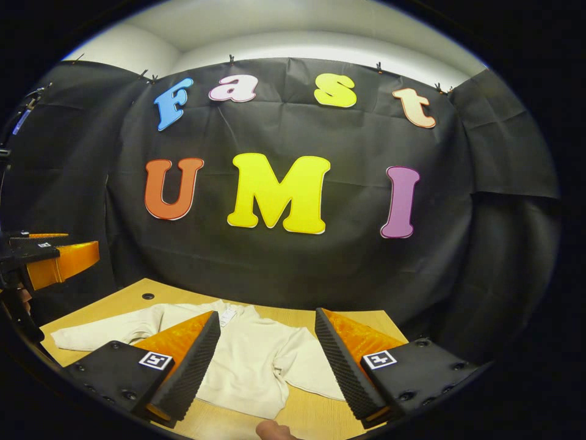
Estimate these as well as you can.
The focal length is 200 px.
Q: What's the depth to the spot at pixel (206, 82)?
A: 66.4 cm.
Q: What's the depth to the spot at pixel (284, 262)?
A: 74.6 cm.
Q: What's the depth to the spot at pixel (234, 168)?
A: 71.4 cm.
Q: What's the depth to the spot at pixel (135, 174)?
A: 69.8 cm.
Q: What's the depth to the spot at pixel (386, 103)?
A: 72.1 cm.
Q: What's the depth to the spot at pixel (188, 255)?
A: 74.6 cm.
